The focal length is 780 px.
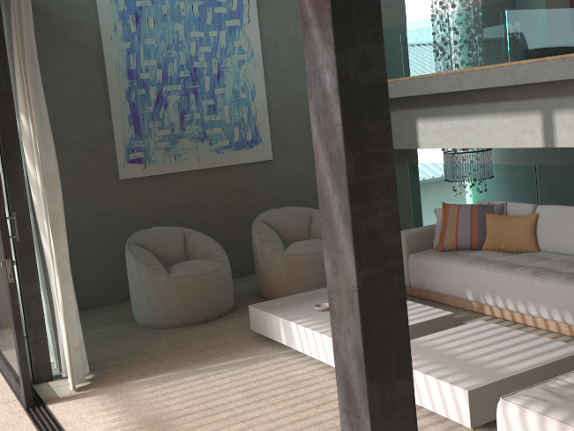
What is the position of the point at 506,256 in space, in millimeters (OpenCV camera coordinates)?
(1783, 333, 6274)

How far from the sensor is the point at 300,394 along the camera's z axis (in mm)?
4855

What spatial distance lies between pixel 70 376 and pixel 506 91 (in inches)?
177

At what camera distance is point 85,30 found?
760 cm

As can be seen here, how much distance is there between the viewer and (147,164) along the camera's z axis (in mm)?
7953

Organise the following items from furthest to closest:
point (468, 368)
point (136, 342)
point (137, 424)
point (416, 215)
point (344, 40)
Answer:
point (416, 215), point (136, 342), point (137, 424), point (468, 368), point (344, 40)

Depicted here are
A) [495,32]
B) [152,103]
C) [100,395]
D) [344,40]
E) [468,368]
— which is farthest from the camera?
[152,103]

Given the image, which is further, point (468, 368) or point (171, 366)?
point (171, 366)

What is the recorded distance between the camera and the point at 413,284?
22.4ft

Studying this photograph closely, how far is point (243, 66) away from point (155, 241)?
232cm

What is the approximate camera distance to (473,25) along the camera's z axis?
285 inches

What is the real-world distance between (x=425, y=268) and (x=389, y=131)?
5142mm

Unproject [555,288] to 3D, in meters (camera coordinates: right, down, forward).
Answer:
(1.86, 0.50, 5.33)

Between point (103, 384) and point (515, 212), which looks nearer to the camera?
point (103, 384)

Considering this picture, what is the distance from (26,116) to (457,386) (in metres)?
3.36

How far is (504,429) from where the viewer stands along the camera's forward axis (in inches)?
134

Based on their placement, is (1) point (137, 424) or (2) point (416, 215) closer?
(1) point (137, 424)

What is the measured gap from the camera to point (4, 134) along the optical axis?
5.40 metres

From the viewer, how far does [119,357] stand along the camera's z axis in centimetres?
607

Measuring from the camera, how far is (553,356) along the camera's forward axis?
14.1 feet

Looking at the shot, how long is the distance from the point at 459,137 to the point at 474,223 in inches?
55.8

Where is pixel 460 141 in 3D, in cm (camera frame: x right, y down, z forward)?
(175, -74, 778)

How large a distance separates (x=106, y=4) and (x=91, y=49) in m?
0.46
